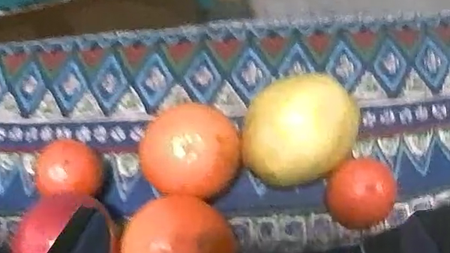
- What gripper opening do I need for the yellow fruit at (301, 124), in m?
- 0.072 meters
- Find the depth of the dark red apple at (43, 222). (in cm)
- 23.2 centimeters
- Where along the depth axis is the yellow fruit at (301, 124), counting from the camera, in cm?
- 27.8 centimeters
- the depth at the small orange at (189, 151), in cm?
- 27.7 centimeters
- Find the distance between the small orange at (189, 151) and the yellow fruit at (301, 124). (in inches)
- 2.7 inches
